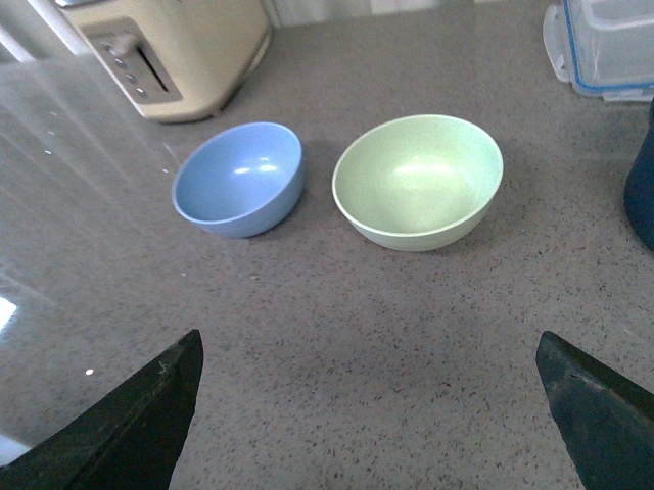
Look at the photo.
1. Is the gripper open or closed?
Open
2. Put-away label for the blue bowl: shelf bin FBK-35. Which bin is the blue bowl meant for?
Bin FBK-35
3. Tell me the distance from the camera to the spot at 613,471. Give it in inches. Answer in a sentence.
The photo places the spot at 613,471 at a depth of 3.0 inches.
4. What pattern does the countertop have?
Light speckles on dark grey
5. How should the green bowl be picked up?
Pinch its rim gently with one finger inside and one outside, keeping it level.
